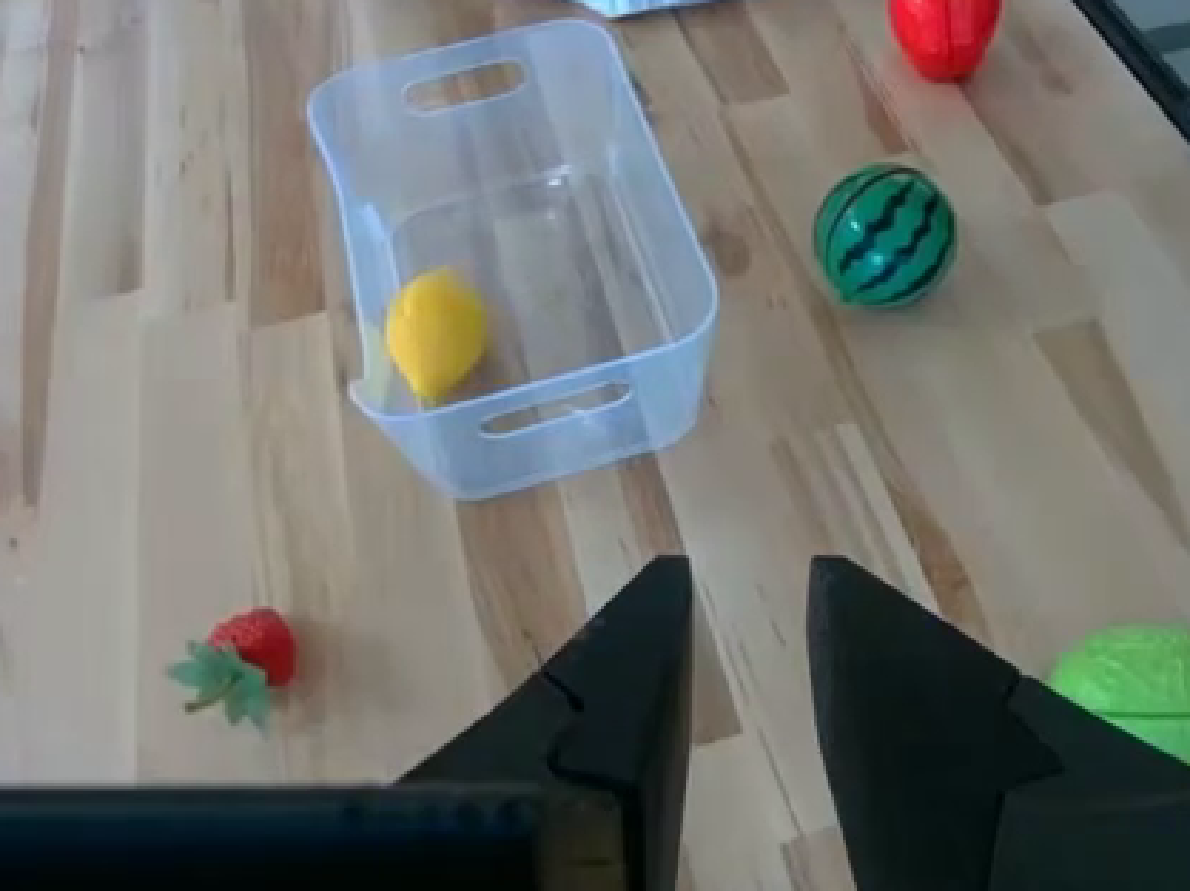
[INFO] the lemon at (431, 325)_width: 4.5 cm
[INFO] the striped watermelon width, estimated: 6.0 cm
